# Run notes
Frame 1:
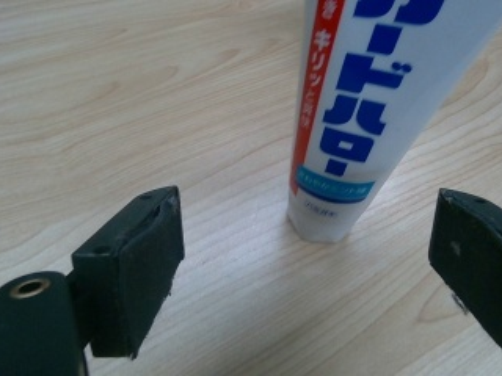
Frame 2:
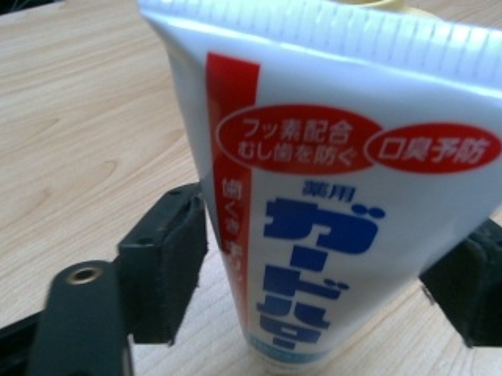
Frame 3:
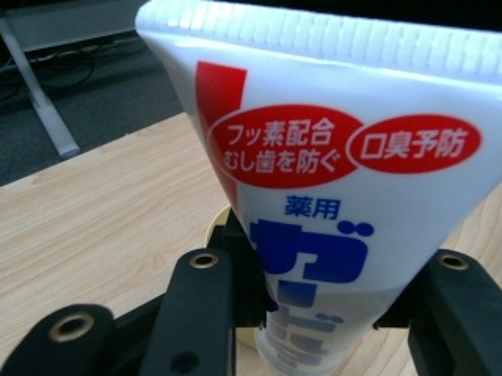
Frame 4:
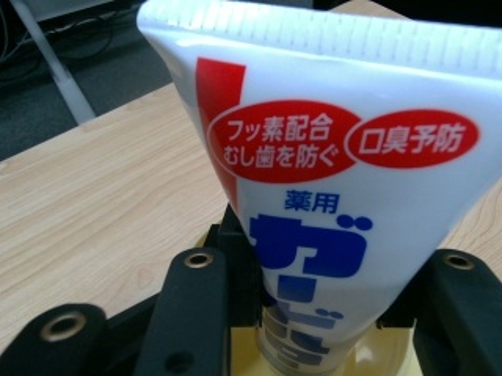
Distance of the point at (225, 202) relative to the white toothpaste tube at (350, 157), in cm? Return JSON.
{"result_cm": 22.4}

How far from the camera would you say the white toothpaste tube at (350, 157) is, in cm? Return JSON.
{"result_cm": 4.8}

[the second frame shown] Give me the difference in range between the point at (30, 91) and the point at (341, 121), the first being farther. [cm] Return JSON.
{"result_cm": 23.4}

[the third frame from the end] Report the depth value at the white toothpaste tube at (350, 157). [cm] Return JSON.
{"result_cm": 4.0}

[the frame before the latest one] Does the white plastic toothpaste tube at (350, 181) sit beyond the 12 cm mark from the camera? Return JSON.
{"result": false}

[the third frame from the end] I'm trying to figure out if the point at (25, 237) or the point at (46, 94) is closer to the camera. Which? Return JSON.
{"result": "point at (25, 237)"}

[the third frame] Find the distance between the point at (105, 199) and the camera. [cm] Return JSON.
{"result_cm": 35.4}

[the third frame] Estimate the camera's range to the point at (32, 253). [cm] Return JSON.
{"result_cm": 31.2}

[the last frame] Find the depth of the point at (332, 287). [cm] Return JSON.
{"result_cm": 7.2}

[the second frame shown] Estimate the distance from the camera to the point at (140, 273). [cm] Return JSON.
{"result_cm": 7.2}

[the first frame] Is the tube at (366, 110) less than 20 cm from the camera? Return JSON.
{"result": true}

